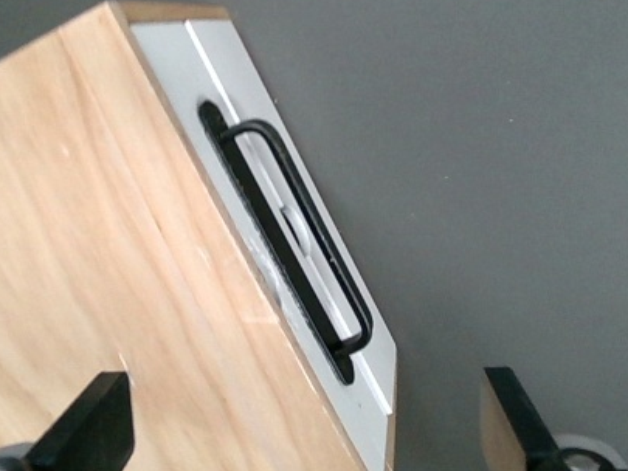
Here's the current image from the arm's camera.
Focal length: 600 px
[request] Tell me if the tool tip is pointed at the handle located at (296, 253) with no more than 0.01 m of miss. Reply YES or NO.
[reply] NO
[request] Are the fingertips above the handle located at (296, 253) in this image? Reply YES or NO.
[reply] NO
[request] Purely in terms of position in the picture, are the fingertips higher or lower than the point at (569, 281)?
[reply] lower
